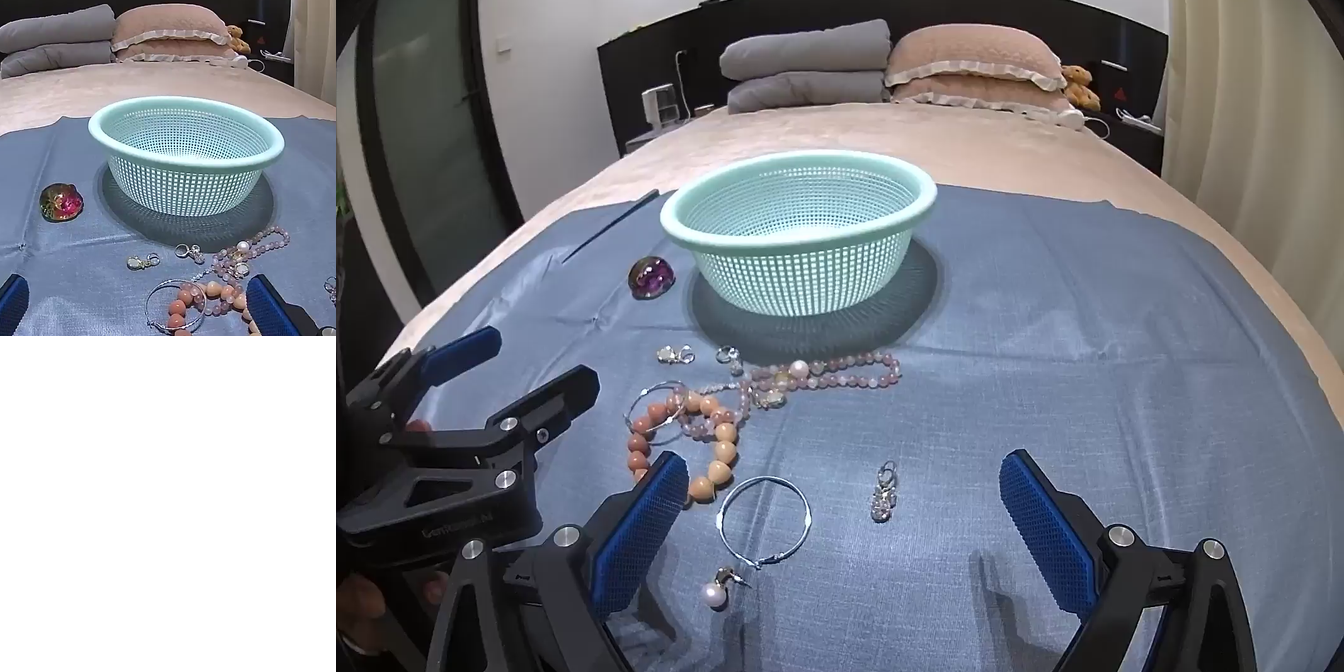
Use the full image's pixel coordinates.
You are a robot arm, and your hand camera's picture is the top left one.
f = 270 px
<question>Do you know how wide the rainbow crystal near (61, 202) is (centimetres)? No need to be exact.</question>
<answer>5 cm</answer>
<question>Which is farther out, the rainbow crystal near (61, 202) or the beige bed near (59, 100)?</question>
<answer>the beige bed</answer>
